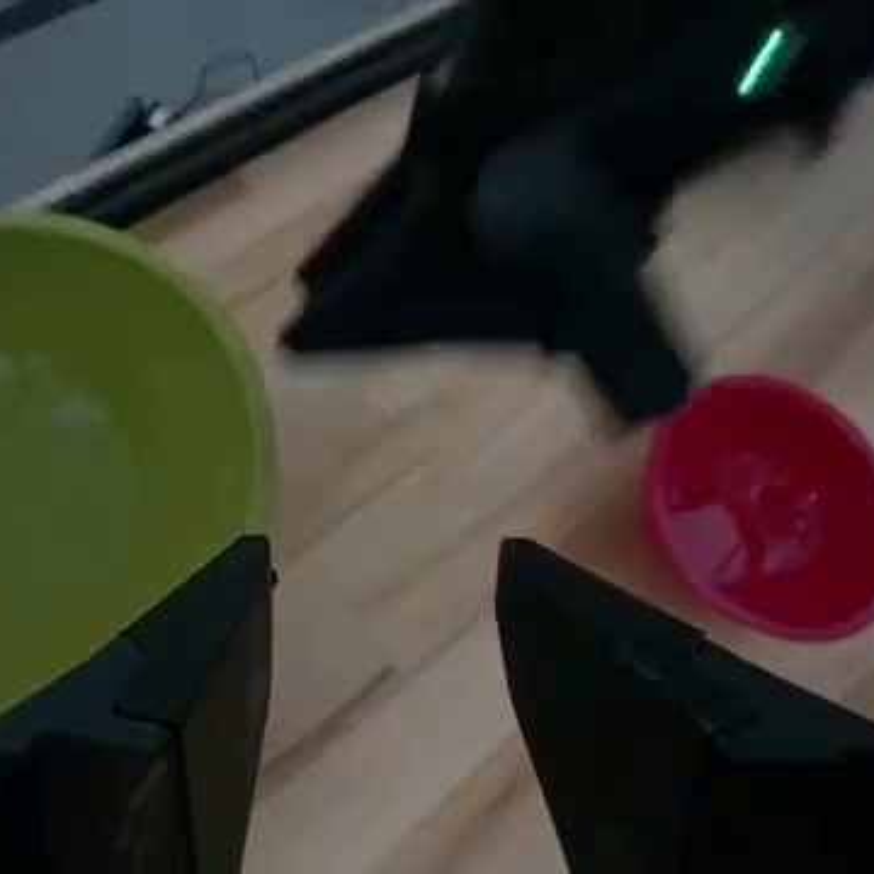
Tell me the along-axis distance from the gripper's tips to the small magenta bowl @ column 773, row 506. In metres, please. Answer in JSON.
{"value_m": 0.243}
